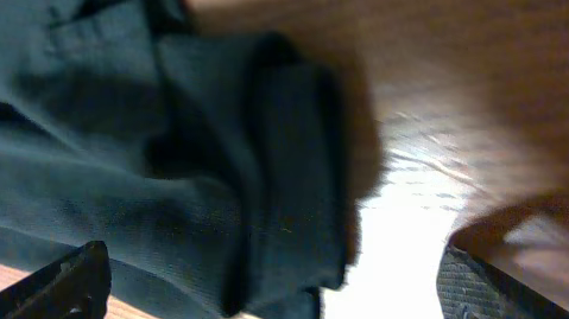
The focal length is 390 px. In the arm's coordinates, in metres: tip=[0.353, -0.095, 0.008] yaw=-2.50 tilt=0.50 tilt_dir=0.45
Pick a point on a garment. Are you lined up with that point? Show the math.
Garment: at (124, 131)
Going straight down, the gripper lands at: (304, 237)
Offset right in the picture ~ -0.059 m
Offset up in the picture ~ 0.024 m
Picture right, in the arm's axes = (cos(yaw), sin(yaw)) = (cos(-2.50), sin(-2.50)) = (-0.801, -0.598)
Picture up, in the arm's axes = (-sin(yaw), cos(yaw)) = (0.598, -0.801)
Move = offset right * picture right + offset up * picture up = -0.059 * (-0.801, -0.598) + 0.024 * (0.598, -0.801) = (0.062, 0.016) m
Goal = tip + move = (0.353, -0.095) + (0.062, 0.016) = (0.415, -0.079) m
Length of the move = sqrt(0.062**2 + 0.016**2) = 0.064 m
Lined up (within 0.02 m)? 0.064 >= 0.02, so no
